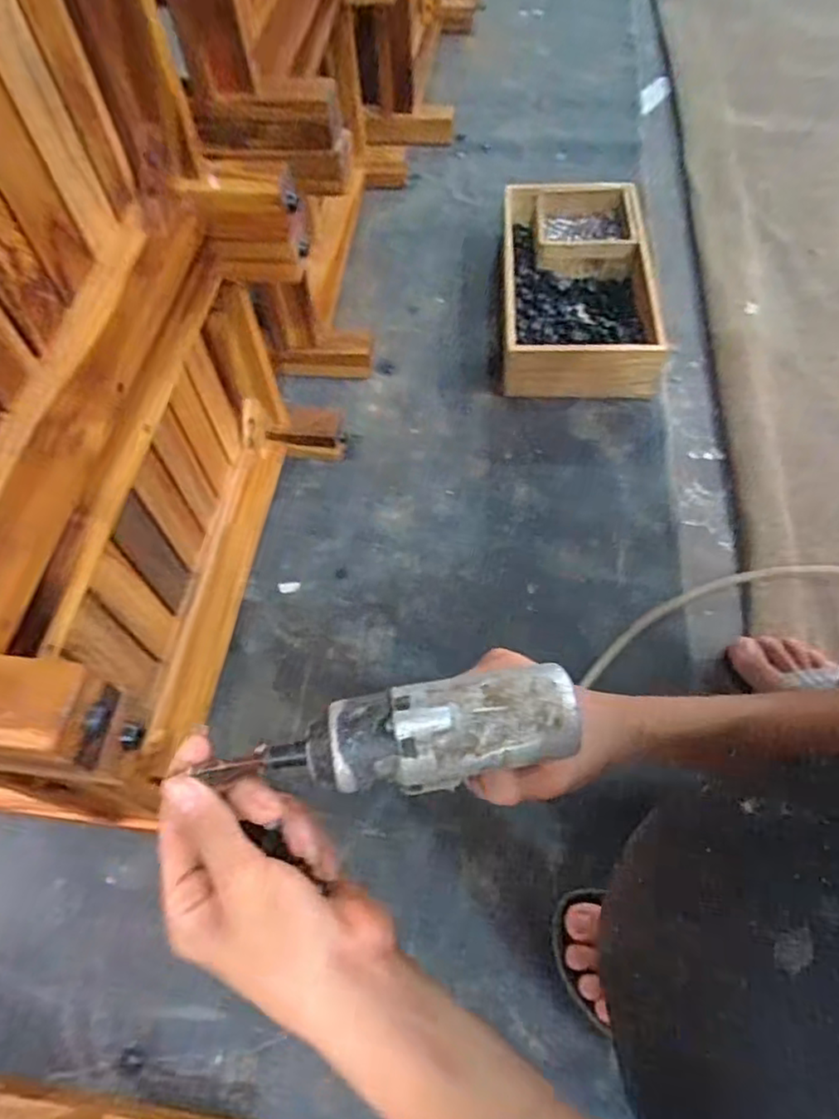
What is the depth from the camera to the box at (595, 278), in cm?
94.1
